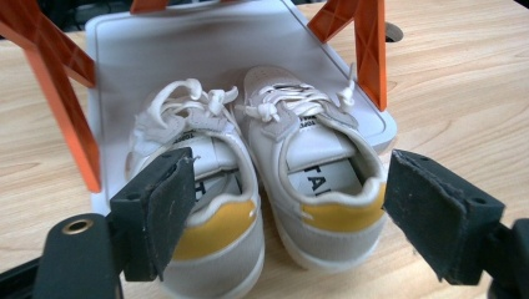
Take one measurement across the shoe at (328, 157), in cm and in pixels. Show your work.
True span: about 5.9 cm
Edge pixels: (263, 182), (367, 143)
Apparent span = sqrt((367 - 263)^2 + (182 - 143)^2) = 111 px
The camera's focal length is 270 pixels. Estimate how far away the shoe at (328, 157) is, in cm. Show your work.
Distance = focal length * true span / apparent span = 270 * 5.9 / 111 = 14.4 cm
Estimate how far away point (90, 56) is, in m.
0.27
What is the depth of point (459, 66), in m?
0.30
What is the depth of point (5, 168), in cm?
20.0
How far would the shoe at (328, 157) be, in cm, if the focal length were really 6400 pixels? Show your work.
Distance = focal length * true span / apparent span = 6400 * 5.9 / 111 = 340.2 cm
